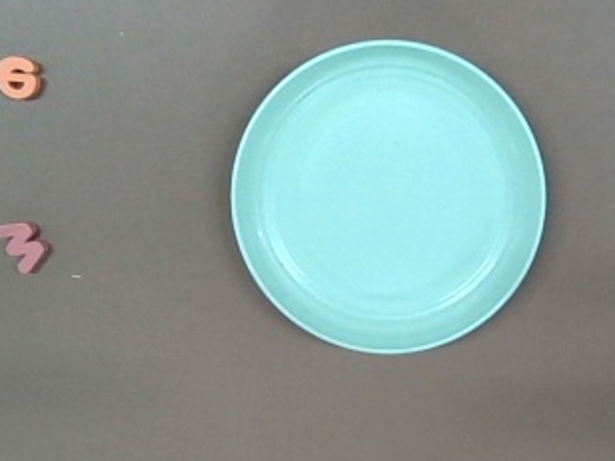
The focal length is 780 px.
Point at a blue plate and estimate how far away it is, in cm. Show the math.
Location: (388, 186)
Edge pixels: (232, 196), (544, 196)
Span in pixels = 544 - 232 = 312 px
Actual span ≈ 19.7 cm
Distance from the camera = focal length × actual span / span in pixels = 780 × 19.7 / 312 = 49.2 cm
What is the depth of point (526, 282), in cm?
52.6
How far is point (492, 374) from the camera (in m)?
0.546
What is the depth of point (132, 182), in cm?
50.9
